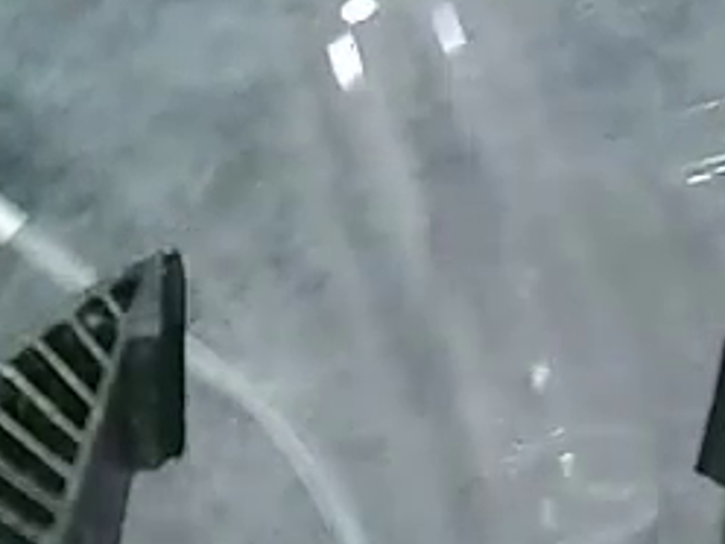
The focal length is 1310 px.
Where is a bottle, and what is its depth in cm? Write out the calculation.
Position in the image: (495, 279)
Opposite edges: (310, 236), (554, 123)
Size in the image = √((554 - 310)² + (236 - 123)²) = 269 px
True size ≈ 4.4 cm
Distance from the camera = focal length · true size / size in the image = 1310 · 4.4 / 269 = 21.4 cm
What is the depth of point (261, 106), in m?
0.211
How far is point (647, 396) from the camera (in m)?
0.218
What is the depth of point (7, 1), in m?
0.208
